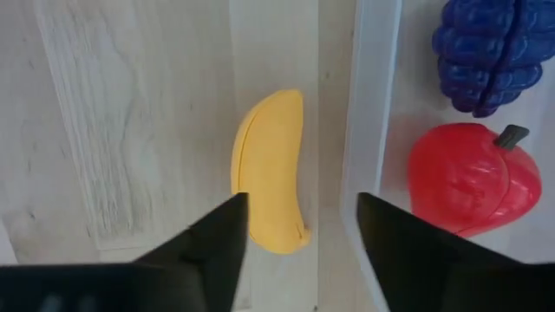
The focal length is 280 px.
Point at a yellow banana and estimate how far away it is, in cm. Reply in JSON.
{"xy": [266, 148], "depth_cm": 13.7}
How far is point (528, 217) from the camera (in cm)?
19.5
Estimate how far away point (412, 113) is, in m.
0.167
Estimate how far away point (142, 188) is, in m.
0.164
